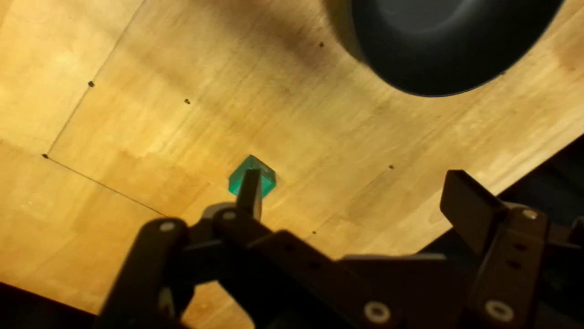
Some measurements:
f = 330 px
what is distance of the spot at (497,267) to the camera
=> 82 mm.
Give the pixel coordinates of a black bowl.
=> (433,64)
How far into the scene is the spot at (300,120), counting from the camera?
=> 378 mm.
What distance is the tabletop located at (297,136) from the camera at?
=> 389 mm.
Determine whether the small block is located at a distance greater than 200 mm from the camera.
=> Yep.
